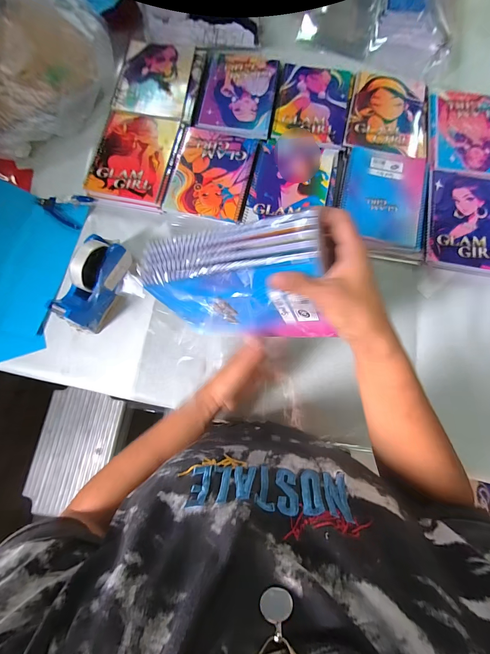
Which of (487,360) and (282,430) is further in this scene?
(487,360)

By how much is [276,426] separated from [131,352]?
0.982 ft

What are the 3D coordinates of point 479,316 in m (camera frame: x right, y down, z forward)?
(0.430, -0.019, 0.519)

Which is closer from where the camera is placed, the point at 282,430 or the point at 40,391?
the point at 282,430

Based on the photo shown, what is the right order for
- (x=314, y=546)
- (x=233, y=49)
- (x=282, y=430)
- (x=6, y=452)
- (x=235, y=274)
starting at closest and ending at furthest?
(x=314, y=546), (x=235, y=274), (x=282, y=430), (x=233, y=49), (x=6, y=452)

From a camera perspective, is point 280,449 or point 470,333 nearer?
point 280,449

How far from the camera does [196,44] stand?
2.072 feet

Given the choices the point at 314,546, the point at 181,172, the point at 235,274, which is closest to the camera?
the point at 314,546

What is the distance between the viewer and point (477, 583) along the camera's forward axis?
175 mm

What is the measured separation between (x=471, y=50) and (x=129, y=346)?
100.2 centimetres

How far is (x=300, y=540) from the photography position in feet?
0.63

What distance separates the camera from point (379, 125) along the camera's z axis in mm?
588

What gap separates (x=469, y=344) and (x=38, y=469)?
45.21 inches

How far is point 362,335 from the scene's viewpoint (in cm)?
24.5

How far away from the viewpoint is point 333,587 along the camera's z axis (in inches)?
6.59

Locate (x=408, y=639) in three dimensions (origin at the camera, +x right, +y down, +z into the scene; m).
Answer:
(0.078, 0.149, 0.135)

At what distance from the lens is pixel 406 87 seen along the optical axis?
61.1 cm

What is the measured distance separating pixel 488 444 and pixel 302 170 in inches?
24.04

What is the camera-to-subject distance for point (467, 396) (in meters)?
0.52

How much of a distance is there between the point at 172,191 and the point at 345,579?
0.60 m

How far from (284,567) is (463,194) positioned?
68.4cm

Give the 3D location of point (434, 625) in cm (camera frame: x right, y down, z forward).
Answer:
(9.7, 15.3, 14.5)

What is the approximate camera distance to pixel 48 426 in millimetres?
879
